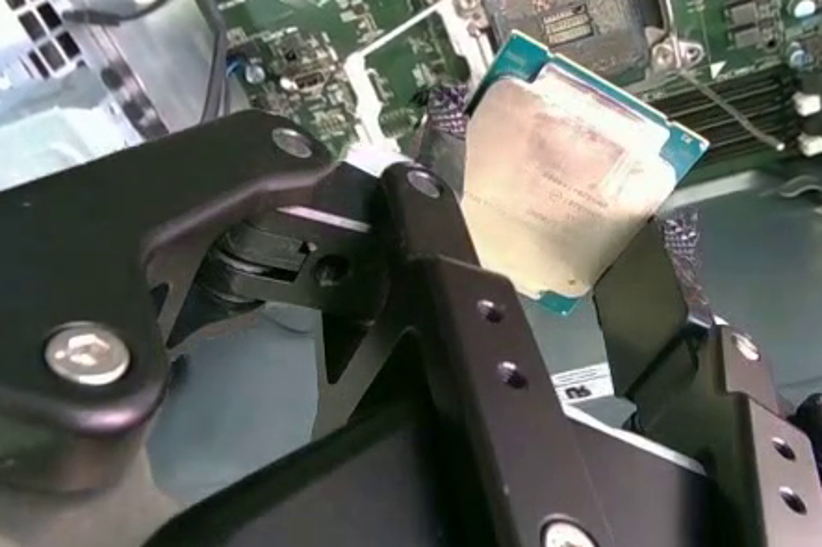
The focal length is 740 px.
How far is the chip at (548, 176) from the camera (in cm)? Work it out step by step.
Actual size ≈ 4.1 cm
Opposite edges: (466, 128), (637, 229)
Size in pixels = √((637 - 466)² + (229 - 128)²) = 199 px
Depth = focal length · actual size / size in pixels = 740 · 4.1 / 199 = 15.2 cm
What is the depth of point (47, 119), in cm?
24.4
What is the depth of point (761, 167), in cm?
33.6
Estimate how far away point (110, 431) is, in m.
0.058
